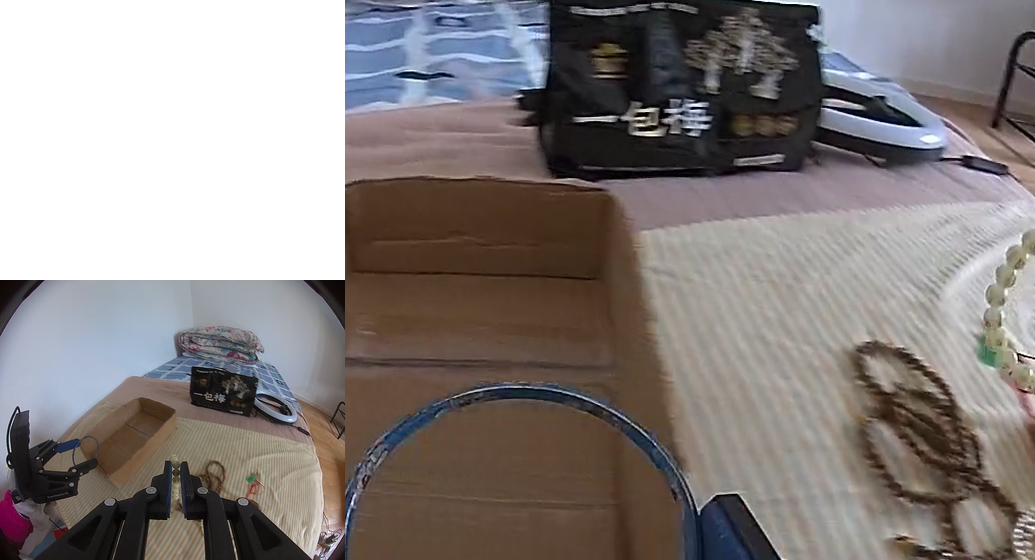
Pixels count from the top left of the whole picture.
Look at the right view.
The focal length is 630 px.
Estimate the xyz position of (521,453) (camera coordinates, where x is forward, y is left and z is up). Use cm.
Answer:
(26.0, 7.2, -7.6)

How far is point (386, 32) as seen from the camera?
0.861m

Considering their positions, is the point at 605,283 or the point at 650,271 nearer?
the point at 605,283

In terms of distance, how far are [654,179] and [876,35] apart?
69.03 inches

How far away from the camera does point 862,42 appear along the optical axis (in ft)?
6.388

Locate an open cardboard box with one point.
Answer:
(633, 317)

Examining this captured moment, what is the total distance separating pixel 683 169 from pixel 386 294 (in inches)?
10.82

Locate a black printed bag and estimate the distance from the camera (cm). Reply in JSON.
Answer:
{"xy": [679, 99], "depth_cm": 48.6}

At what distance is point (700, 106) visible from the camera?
1.628 feet

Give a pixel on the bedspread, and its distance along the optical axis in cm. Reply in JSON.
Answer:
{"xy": [801, 308], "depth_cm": 39.1}

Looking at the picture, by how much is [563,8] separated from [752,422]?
1.031 ft

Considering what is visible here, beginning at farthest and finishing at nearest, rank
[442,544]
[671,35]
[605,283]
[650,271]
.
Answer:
[671,35], [650,271], [605,283], [442,544]

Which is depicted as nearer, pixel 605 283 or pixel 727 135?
pixel 605 283

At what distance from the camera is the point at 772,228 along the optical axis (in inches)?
18.12

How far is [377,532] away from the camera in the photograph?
0.211 meters

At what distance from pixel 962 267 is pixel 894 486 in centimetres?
23.9

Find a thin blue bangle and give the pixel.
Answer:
[512, 390]

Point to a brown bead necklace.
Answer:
(913, 438)

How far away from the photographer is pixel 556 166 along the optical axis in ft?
1.592

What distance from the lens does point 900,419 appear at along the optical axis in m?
0.325

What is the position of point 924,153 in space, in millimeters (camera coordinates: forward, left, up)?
(622, -252, 133)

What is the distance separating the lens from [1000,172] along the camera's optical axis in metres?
0.678
